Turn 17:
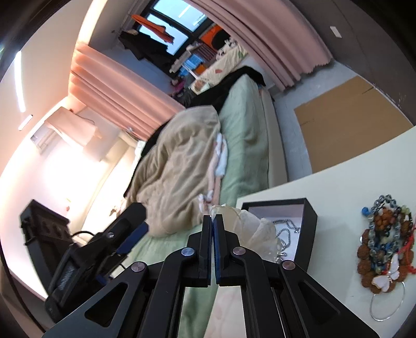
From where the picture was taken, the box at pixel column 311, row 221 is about 0.16 m away.
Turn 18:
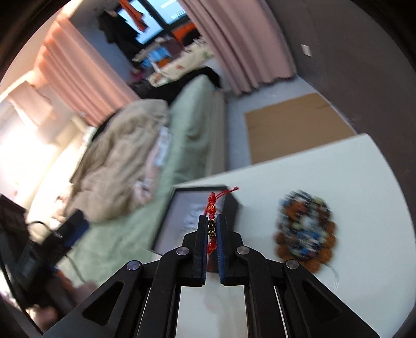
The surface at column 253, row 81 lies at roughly 1.29 m from the camera.
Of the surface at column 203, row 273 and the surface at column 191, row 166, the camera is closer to the surface at column 203, row 273.
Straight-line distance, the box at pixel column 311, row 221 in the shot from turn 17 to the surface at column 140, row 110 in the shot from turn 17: 2.18 m.
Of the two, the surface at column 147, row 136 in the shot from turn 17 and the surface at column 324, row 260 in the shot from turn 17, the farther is the surface at column 147, row 136 in the shot from turn 17.
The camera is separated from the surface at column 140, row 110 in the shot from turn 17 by 1.82 m.
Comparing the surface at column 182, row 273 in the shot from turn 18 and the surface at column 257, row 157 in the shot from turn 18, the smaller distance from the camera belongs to the surface at column 182, row 273 in the shot from turn 18.
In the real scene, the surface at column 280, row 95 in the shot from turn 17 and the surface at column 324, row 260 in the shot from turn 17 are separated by 1.60 m, point to point.
